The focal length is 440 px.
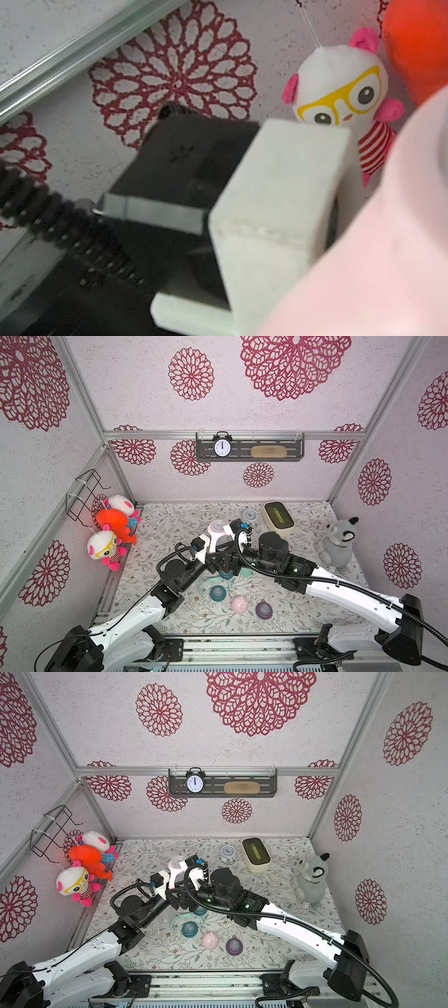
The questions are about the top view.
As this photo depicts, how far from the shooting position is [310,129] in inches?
3.52

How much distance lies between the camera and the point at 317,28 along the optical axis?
583mm

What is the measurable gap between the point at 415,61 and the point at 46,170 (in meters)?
0.485

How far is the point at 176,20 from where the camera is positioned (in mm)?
553

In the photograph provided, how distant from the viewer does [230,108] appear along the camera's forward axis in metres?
0.610

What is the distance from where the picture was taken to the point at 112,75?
569 mm

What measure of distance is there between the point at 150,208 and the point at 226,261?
18 mm

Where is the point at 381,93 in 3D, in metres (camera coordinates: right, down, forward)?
(0.193, -0.086, 0.513)

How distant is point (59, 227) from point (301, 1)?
0.523 metres

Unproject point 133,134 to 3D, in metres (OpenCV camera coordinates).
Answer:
(-0.112, -0.041, 0.604)

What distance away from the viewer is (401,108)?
0.529 metres

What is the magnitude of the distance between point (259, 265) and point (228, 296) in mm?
18

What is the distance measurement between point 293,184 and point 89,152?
555 millimetres

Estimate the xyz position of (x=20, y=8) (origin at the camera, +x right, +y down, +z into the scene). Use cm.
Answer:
(-21.2, -15.9, 52.4)

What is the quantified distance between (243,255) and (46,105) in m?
0.543

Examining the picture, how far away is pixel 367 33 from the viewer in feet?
1.651

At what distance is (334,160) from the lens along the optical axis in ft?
0.268

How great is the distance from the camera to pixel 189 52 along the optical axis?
571 millimetres
